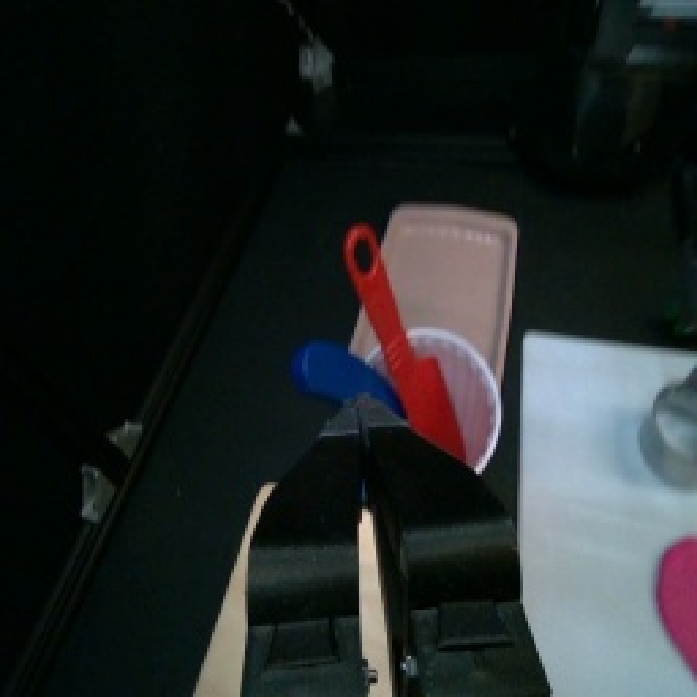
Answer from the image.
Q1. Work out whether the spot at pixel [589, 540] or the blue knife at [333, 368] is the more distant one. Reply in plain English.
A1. Comparing the blue knife at [333, 368] and the spot at pixel [589, 540], the more distant object is the spot at pixel [589, 540].

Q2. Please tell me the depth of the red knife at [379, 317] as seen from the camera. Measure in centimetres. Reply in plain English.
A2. In this image, the depth of the red knife at [379, 317] is roughly 28.1 centimetres.

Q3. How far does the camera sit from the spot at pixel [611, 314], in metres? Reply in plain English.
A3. The depth of the spot at pixel [611, 314] is 0.413 metres.

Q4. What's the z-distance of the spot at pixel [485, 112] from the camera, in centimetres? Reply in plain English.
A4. Relative to the camera, the spot at pixel [485, 112] sits at a depth of 60.2 centimetres.

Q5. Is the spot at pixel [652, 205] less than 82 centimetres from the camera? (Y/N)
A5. Y

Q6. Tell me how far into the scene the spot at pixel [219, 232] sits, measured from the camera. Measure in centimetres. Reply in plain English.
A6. The spot at pixel [219, 232] has a depth from the camera of 53.5 centimetres.

